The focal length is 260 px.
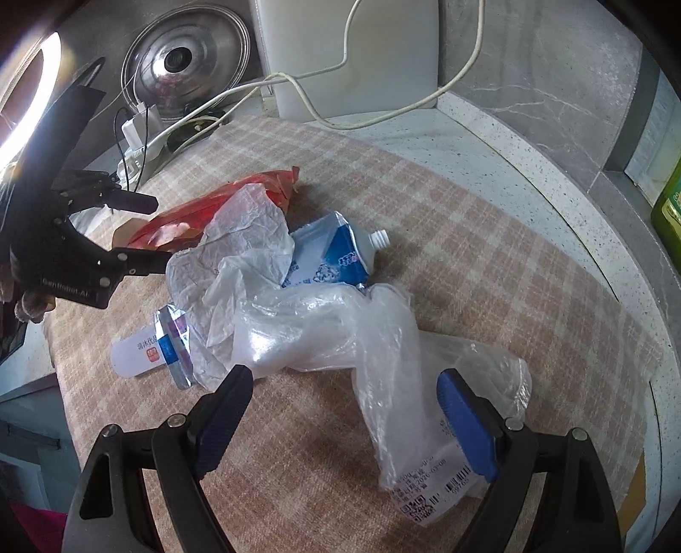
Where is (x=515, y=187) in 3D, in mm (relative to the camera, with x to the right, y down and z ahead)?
(211, -133, 251)

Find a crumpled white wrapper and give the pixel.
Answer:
[247,251]

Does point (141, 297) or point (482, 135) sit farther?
point (482, 135)

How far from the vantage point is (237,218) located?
0.144m

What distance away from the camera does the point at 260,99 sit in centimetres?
43.5

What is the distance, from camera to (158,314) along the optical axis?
0.150 metres

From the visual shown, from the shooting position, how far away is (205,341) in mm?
148

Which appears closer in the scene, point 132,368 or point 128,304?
point 132,368

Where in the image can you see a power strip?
(136, 141)

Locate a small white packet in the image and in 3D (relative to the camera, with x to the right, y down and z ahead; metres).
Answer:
(144,353), at (-0.144, 0.042, 0.148)

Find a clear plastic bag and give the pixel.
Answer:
(340, 332)

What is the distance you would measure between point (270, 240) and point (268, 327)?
0.183ft

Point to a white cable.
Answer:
(297, 85)

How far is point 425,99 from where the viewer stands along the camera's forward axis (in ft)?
0.756

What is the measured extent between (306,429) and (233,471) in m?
0.052

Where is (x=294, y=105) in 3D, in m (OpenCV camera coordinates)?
(-0.073, -0.285, 0.314)

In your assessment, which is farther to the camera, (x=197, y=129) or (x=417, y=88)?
(x=197, y=129)

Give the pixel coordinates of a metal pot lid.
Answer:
[187, 59]

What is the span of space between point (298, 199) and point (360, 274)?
11.7 cm

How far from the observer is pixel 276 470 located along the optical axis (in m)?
0.118

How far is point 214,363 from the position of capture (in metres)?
0.152

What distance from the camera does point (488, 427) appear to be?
0.066 m

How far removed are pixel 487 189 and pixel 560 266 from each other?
12.2 centimetres
